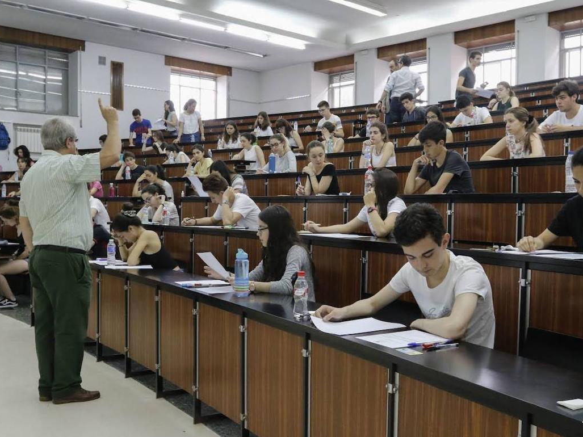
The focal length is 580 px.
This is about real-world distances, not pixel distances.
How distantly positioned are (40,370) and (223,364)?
51.0 inches

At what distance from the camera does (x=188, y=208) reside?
6.46 m

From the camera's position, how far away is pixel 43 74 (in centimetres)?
1397

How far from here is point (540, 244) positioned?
2.61 meters

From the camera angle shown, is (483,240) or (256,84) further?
(256,84)

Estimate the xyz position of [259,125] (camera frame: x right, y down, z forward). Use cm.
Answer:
(-53, -152, 953)

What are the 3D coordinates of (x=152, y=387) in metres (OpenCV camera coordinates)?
(-0.87, 1.07, 3.70)

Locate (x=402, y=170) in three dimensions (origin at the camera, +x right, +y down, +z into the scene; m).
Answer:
(0.94, -0.40, 4.86)

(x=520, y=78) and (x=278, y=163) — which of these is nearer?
(x=278, y=163)

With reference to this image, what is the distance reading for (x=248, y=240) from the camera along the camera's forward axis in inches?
163

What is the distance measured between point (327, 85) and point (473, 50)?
183 inches

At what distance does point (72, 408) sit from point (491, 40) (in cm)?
1196

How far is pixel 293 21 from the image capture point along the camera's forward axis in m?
13.1

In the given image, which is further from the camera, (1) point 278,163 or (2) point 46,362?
(1) point 278,163

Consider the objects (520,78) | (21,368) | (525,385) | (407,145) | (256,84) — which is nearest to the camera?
(525,385)

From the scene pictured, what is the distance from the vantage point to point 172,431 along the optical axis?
2.97 m

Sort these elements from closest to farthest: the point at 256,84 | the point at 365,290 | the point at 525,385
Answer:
1. the point at 525,385
2. the point at 365,290
3. the point at 256,84

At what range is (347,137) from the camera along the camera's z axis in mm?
10402

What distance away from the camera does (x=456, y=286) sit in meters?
2.07

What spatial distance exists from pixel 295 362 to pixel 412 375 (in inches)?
26.5

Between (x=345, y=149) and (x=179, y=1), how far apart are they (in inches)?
230

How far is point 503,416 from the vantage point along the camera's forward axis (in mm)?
1448

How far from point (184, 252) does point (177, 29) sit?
9.54m
